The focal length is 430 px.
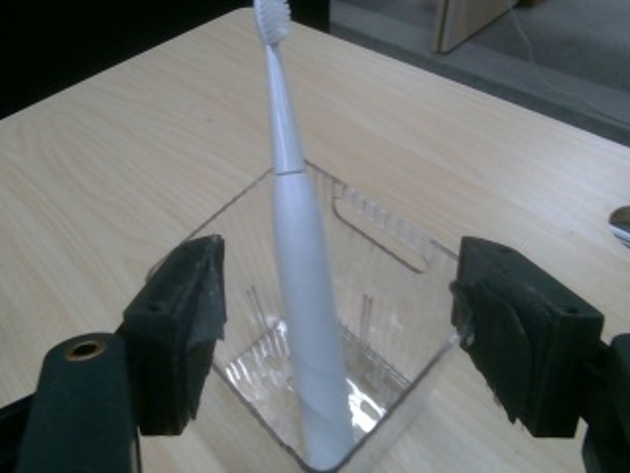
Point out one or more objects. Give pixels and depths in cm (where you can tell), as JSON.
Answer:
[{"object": "white electric toothbrush", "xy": [302, 296], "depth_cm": 19.0}, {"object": "clear square plastic container", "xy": [382, 237]}]

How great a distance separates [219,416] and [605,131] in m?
1.495

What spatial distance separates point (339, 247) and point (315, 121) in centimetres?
22.7

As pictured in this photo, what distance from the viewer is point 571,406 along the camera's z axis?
74mm

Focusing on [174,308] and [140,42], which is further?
[140,42]

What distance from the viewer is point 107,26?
607 millimetres

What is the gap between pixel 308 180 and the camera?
192 millimetres

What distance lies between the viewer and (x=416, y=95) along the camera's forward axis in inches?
16.85

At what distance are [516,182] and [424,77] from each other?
0.542 ft

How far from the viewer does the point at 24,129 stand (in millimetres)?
433

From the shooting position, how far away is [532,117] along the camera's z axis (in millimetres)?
397

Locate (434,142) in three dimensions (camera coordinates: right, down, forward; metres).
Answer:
(0.105, -0.083, 0.382)

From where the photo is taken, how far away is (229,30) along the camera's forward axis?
0.544 meters

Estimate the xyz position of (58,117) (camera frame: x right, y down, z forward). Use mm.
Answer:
(-274, -127, 443)

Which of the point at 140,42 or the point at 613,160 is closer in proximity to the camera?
the point at 613,160

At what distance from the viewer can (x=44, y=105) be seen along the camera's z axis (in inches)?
18.12

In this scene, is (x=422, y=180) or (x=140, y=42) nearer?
(x=422, y=180)

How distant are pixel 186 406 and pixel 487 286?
62 millimetres
